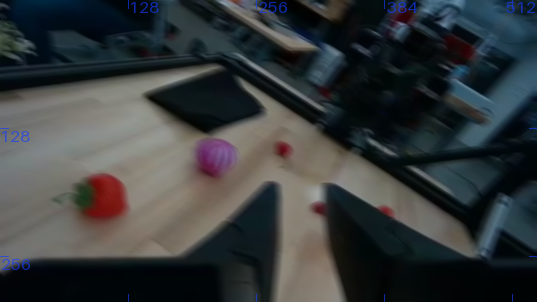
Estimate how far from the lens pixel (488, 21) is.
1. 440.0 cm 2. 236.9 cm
1
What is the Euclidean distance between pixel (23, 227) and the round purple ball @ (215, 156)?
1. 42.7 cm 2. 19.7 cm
2
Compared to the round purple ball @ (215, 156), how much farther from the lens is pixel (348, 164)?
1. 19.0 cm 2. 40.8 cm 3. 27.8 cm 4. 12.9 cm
3
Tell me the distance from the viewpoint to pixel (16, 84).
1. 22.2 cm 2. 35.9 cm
2
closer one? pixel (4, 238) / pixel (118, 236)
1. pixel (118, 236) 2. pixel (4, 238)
2
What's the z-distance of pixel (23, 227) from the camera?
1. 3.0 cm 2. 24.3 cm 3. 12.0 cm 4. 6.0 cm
2
